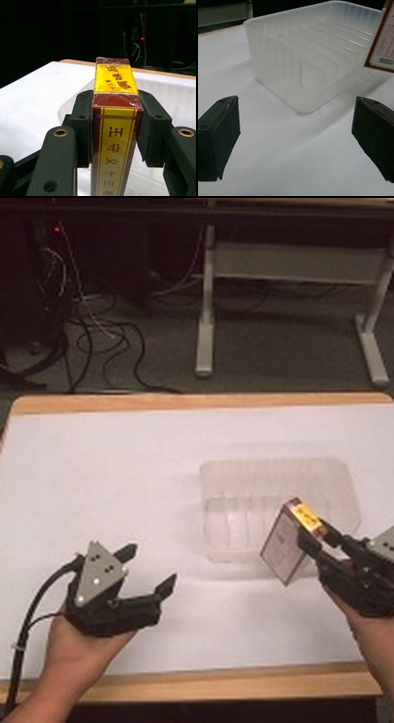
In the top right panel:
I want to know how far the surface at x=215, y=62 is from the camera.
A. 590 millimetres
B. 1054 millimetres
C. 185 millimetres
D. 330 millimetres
D. 330 millimetres

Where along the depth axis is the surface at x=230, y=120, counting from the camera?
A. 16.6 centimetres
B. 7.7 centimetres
B. 7.7 centimetres

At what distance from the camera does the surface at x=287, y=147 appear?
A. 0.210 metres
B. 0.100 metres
A. 0.210 metres

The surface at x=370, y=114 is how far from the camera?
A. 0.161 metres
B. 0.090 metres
B. 0.090 metres

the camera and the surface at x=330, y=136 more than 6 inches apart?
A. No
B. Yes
B. Yes

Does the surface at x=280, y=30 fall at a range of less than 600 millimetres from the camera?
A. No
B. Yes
B. Yes

